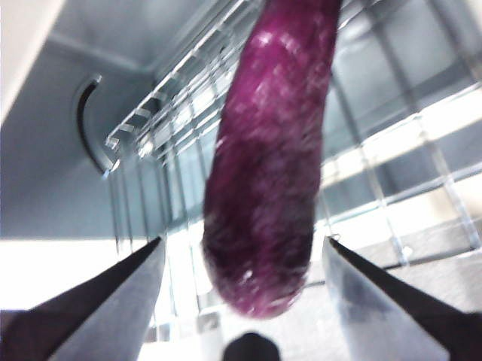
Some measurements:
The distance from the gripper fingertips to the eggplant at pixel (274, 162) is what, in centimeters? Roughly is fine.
4cm.
